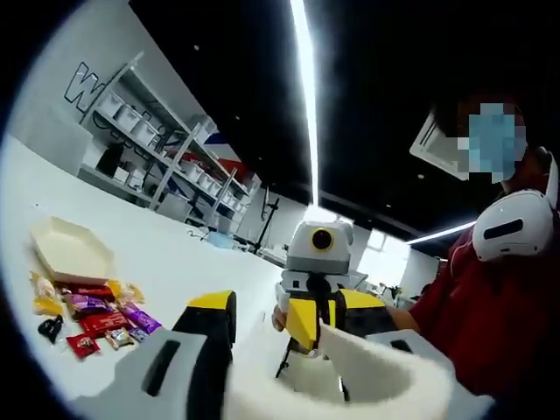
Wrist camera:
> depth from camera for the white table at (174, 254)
0.61 m
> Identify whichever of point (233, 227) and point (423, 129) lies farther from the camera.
point (233, 227)
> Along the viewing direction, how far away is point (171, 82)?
1.96 m
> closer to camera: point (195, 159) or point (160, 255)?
point (160, 255)
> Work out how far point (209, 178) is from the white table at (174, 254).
2.67 m
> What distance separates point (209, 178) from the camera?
3.02 m
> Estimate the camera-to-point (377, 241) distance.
5.33 m
